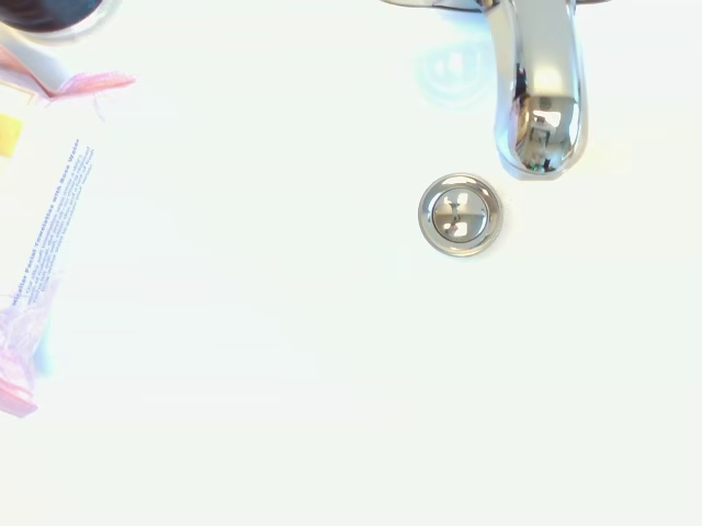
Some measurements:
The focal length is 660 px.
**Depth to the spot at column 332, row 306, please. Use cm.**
47.6 centimetres.

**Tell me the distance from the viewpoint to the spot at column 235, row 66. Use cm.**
49.0 centimetres.

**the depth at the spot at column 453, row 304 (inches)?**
18.5 inches.

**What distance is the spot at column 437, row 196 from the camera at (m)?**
0.469 metres.

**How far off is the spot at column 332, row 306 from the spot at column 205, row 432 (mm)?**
129 millimetres.

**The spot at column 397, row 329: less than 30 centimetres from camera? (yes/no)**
No.

